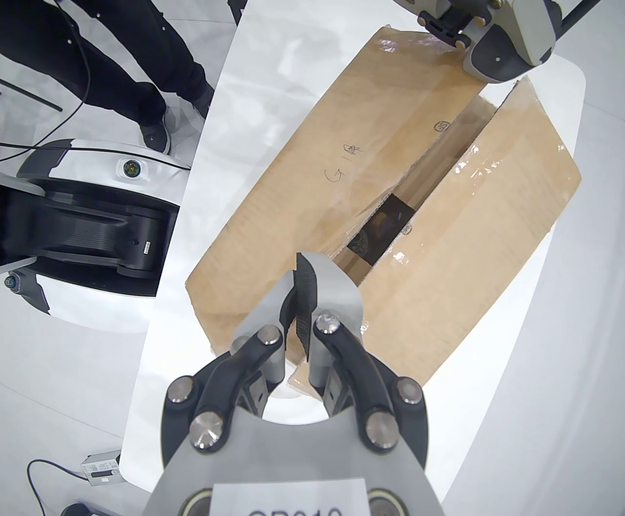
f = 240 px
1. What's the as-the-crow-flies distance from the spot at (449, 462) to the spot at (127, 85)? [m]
1.223m
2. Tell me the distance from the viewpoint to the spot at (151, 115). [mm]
813mm
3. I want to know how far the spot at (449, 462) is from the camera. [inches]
15.1in
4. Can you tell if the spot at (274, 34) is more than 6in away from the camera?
yes
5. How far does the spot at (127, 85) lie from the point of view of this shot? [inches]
26.5in
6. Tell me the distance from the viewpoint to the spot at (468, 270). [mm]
178mm
